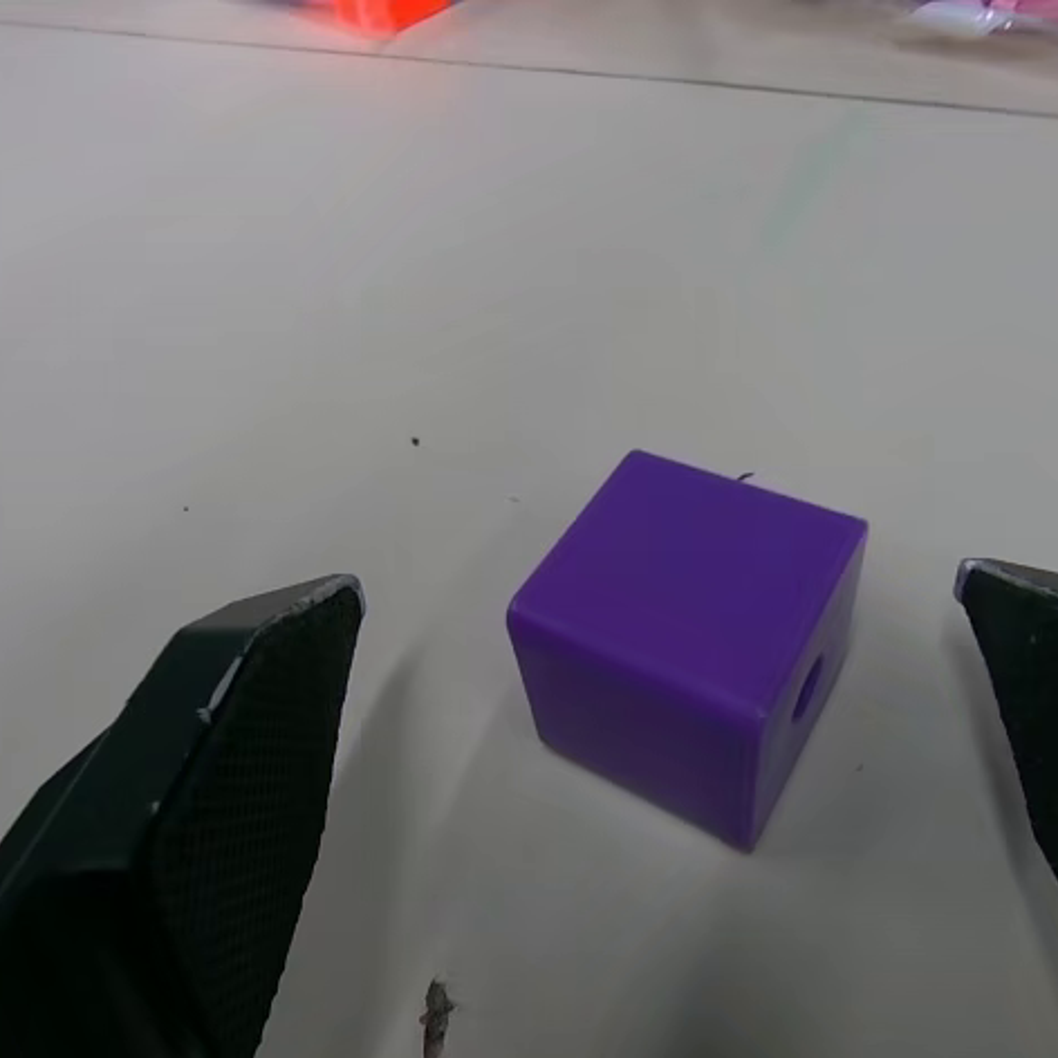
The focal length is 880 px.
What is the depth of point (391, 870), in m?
0.101
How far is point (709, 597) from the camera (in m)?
0.089
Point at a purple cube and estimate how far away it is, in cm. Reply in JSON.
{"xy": [678, 628], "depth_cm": 8.6}
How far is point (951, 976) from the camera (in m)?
0.086
